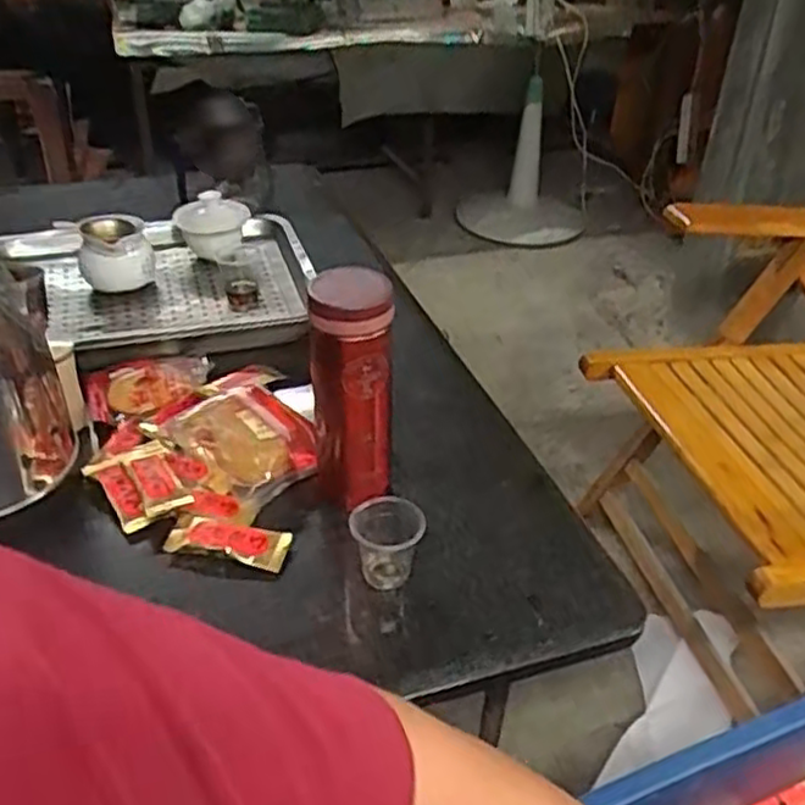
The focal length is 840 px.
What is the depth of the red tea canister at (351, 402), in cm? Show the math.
Opposite edges: (346, 265), (357, 506)
Real span ~ 18.4 cm
Span in the image = sqrt((357 - 346)**2 + (506 - 265)**2) = 241 px
Distance = focal length * real span / span in the image = 840 * 18.4 / 241 = 64.1 cm
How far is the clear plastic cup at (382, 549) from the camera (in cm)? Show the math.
Opposite edges: (387, 495), (387, 591)
Real span ~ 7.0 cm
Span in the image = 591 - 495 = 96 px
Distance = focal length * real span / span in the image = 840 * 7.0 / 96 = 61.2 cm
